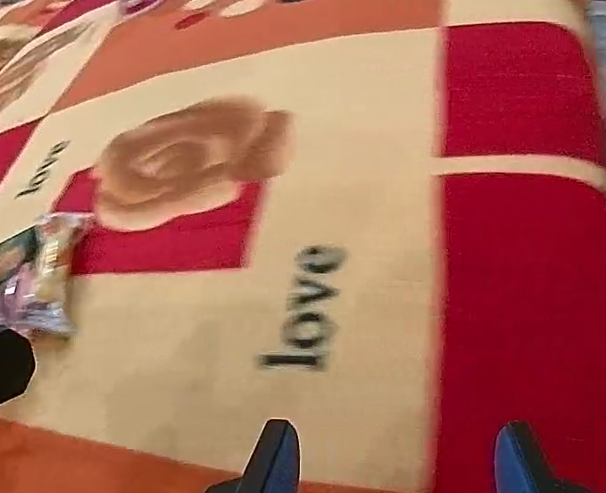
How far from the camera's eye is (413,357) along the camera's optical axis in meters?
0.174

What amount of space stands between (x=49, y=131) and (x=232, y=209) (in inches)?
9.71

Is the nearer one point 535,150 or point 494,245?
point 494,245

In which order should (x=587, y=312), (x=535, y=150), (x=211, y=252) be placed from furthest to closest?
(x=211, y=252) > (x=535, y=150) > (x=587, y=312)

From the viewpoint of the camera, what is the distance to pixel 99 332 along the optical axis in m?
0.235

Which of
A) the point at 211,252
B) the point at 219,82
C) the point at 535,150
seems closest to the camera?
the point at 535,150

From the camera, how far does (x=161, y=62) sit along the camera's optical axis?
407 millimetres

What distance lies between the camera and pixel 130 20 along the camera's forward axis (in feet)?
1.717

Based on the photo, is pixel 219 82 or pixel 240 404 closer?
pixel 240 404

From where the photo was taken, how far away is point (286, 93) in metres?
0.308

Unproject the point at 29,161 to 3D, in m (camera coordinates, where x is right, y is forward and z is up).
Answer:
(-0.216, 0.392, 0.070)

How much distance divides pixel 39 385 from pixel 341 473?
15.2 centimetres

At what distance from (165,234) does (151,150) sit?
0.082 metres

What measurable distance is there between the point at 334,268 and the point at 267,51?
8.05 inches

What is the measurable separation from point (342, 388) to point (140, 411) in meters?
0.081

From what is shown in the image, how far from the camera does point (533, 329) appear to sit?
165 millimetres

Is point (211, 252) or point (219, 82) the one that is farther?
point (219, 82)

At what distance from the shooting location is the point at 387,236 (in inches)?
8.32

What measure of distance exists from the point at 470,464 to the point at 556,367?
41 mm

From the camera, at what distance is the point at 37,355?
0.241m

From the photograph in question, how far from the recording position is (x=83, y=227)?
0.290 meters

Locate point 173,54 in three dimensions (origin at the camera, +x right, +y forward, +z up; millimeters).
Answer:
(-105, 410, 151)

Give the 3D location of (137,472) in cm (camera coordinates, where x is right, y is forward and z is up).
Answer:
(-6.2, 18.1, -7.9)
